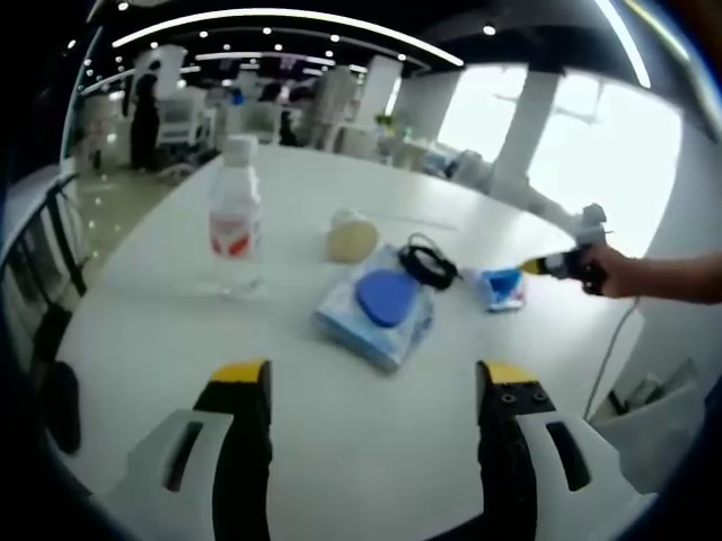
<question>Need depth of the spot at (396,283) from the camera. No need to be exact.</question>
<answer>~0.3 metres.</answer>
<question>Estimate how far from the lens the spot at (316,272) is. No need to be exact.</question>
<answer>~0.3 metres.</answer>
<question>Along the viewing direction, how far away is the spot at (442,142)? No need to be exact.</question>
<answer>~4.0 metres.</answer>
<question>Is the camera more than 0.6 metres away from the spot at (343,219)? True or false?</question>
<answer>False.</answer>
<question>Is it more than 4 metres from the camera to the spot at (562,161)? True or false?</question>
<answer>False.</answer>
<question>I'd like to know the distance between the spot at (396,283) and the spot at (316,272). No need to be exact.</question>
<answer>~0.1 metres.</answer>
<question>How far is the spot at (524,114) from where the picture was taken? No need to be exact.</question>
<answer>~2.2 metres.</answer>
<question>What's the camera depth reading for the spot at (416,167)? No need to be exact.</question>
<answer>~2.9 metres.</answer>
